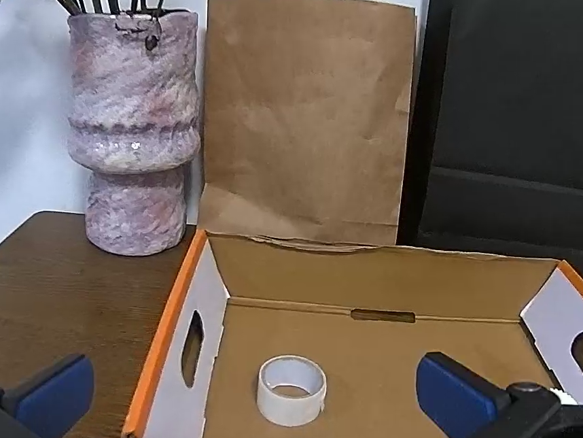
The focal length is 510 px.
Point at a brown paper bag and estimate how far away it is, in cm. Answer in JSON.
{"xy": [306, 77], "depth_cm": 46.9}
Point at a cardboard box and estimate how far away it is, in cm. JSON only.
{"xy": [355, 311], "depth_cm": 44.2}
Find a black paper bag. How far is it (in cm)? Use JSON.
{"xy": [543, 92], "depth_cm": 39.5}
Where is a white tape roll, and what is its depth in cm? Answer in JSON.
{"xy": [294, 372], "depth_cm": 34.4}
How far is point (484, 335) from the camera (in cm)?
41.9
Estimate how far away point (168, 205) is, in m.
0.510
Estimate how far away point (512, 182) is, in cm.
43.2
